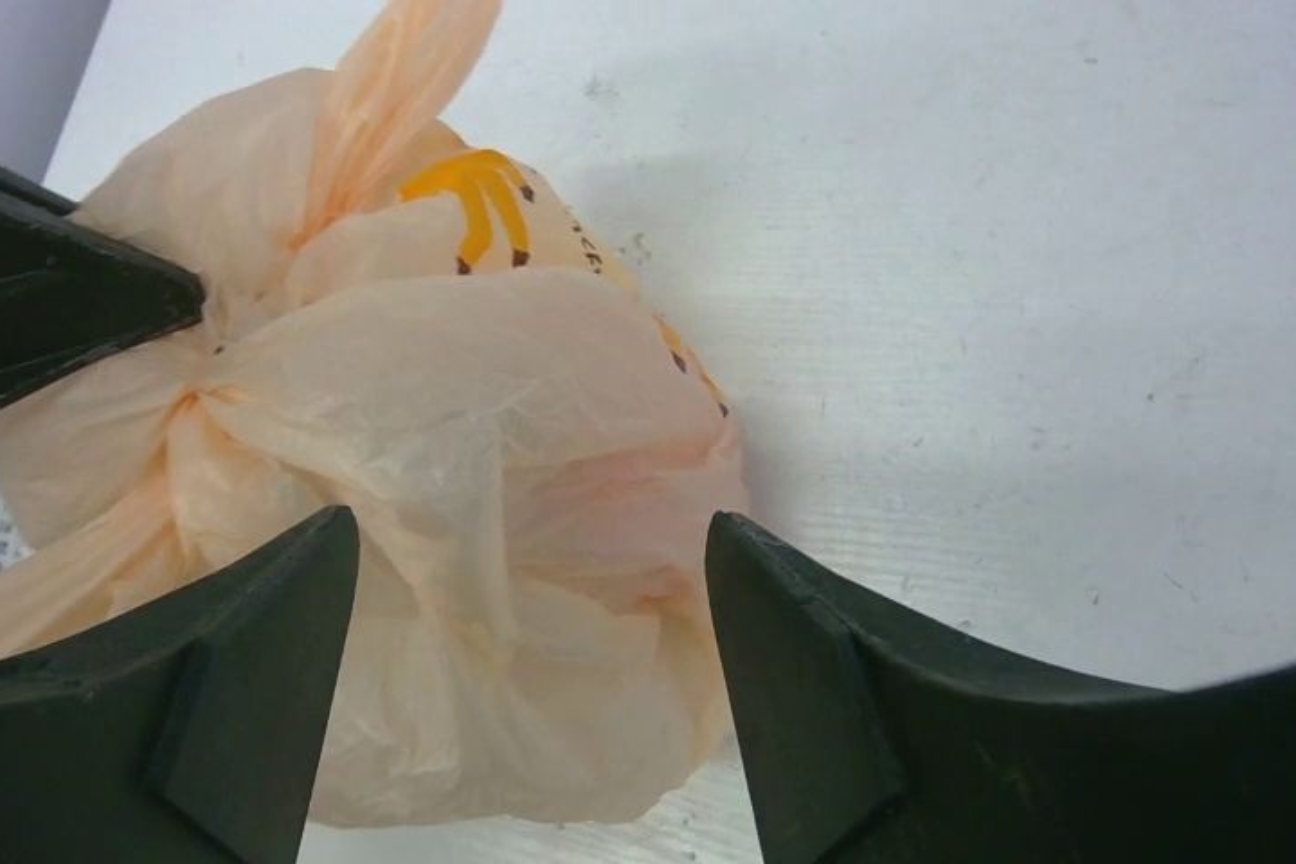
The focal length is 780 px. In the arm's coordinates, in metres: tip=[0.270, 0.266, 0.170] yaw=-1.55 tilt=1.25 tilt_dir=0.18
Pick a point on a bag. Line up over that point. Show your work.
Bag: pixel (431, 377)
Going straight down, the gripper lands at: (648, 578)
Gap right in the image ≈ -0.027 m
Gap up in the image ≈ 0.038 m
Image right, in the arm's axes = (cos(yaw), sin(yaw)) = (cos(-1.55), sin(-1.55)) = (0.021, -1.000)
Image up, in the arm's axes = (-sin(yaw), cos(yaw)) = (1.000, 0.021)
Move = gap right × image right + gap up × image up = -0.027 × (0.021, -1.000) + 0.038 × (1.000, 0.021) = (0.037, 0.028) m
New position = tip + move = (0.270, 0.266) + (0.037, 0.028) = (0.307, 0.294) m
Distance to move = √(0.037² + 0.028²) = 0.046 m
Lined up before the move (within 0.02 m)? 0.046 ≥ 0.02, so no
